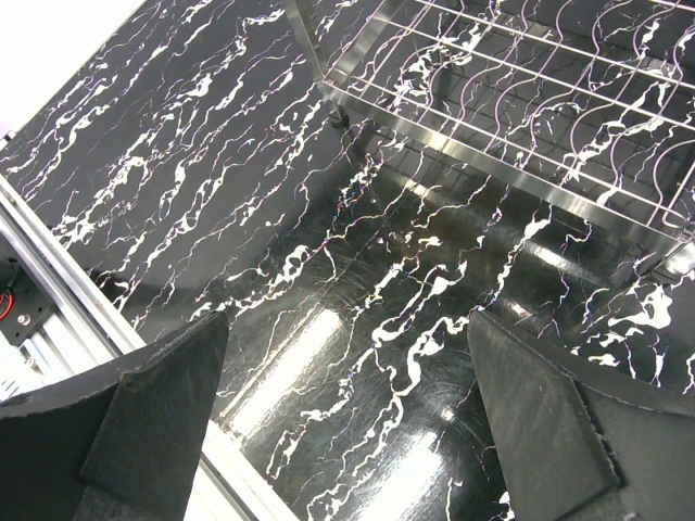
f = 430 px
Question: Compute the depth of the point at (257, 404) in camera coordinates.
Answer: It's roughly 432 mm from the lens.

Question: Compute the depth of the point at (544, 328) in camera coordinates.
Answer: It's roughly 388 mm from the lens.

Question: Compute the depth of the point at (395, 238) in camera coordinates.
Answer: It's roughly 453 mm from the lens.

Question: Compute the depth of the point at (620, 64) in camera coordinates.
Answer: It's roughly 452 mm from the lens.

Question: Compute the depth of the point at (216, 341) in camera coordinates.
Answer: It's roughly 139 mm from the lens.

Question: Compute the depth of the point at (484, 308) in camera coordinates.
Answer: It's roughly 407 mm from the lens.

